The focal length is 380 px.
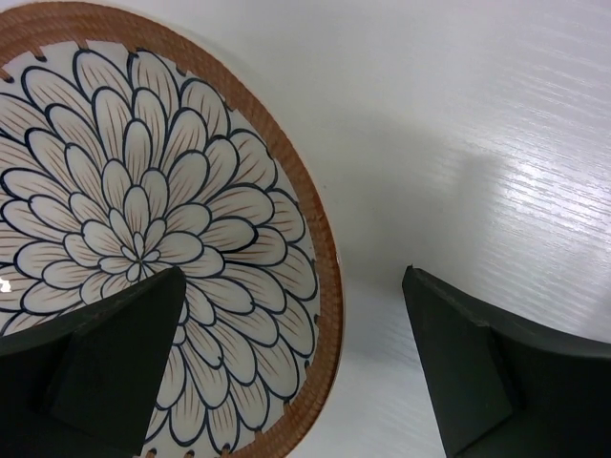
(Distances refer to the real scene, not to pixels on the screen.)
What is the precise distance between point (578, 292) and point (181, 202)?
156 millimetres

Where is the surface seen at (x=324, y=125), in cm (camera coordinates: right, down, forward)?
(0.6, -3.9, 14.0)

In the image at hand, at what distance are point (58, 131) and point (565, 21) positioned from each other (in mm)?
189

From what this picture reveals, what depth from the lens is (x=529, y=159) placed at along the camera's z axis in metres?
0.126

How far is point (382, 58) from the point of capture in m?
0.130

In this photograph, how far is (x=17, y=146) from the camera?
0.506 feet

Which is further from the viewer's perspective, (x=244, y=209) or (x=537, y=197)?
(x=244, y=209)

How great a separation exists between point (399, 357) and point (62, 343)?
0.406 feet

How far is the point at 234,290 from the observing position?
0.163 meters

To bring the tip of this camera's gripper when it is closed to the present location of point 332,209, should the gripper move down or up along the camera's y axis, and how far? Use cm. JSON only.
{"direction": "up", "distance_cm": 2.6}

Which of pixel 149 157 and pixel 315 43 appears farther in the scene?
pixel 149 157

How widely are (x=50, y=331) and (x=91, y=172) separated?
0.322 feet

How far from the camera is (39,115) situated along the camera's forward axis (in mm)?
152

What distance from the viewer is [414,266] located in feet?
0.467

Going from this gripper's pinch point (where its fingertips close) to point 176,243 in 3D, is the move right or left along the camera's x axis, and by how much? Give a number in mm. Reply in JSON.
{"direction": "left", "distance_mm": 52}

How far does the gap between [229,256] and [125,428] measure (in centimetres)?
7.5

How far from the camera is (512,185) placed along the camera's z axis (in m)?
0.130

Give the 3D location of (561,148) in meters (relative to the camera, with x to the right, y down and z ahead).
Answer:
(0.084, -0.027, 0.123)

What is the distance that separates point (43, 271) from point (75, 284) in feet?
0.050

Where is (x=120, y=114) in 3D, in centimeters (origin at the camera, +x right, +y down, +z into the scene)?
(-7.6, -4.6, 15.0)

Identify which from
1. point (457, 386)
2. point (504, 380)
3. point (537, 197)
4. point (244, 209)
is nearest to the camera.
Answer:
point (504, 380)

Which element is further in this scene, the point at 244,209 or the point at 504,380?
the point at 244,209

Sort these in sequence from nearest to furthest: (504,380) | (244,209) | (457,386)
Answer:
(504,380) < (457,386) < (244,209)

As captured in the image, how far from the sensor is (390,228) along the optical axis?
5.68 inches

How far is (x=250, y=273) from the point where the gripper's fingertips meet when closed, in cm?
2.1

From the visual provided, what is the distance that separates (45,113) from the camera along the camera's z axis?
0.152 metres

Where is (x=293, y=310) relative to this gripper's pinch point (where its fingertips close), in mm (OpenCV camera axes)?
(0, 16, 9)
